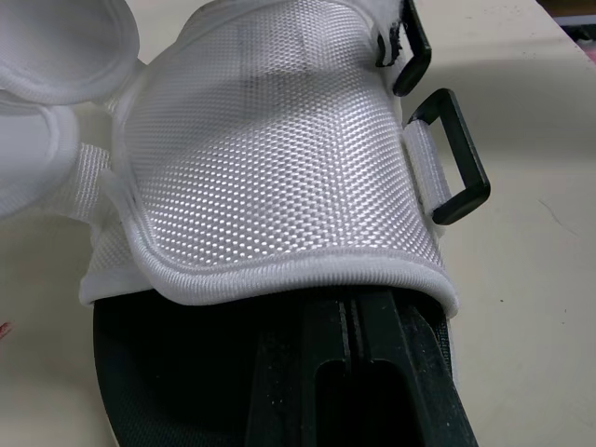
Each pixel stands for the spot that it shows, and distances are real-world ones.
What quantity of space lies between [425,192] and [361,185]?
0.027 metres

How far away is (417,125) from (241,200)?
2.31 inches

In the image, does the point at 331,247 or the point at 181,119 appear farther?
the point at 181,119

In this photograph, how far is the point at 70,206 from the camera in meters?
0.132

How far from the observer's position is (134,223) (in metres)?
0.086

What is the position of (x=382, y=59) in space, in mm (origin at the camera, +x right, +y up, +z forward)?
(22, 46, 104)

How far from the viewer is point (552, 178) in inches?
5.69

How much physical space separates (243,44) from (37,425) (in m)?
0.120

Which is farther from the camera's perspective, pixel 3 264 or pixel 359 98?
pixel 3 264

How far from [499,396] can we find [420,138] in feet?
0.234

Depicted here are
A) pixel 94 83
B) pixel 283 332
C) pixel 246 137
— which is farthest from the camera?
pixel 94 83

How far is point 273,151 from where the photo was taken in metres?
0.081

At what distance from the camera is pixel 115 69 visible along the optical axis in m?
0.124

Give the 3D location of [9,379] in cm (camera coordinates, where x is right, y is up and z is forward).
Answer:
(-8.8, -4.7, 10.9)

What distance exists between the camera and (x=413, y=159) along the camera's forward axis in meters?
0.100

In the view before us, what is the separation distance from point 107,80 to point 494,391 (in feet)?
0.494

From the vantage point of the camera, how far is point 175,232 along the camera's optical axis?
0.079m

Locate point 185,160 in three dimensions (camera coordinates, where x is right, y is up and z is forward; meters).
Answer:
(-0.028, 0.015, 0.088)

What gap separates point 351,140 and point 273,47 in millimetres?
37

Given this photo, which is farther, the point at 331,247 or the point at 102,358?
the point at 102,358

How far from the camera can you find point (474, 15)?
0.242 meters

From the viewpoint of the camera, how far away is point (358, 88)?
0.308 feet

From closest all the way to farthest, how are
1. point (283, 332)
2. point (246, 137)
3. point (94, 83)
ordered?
point (283, 332) → point (246, 137) → point (94, 83)
